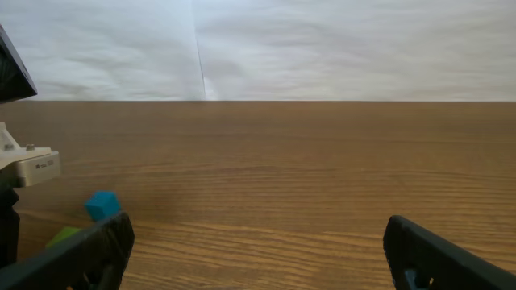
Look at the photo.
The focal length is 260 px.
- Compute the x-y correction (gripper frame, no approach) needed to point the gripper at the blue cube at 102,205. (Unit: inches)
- Left 7.8 in, then down 5.8 in.
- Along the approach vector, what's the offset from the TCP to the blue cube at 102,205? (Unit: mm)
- 181 mm.
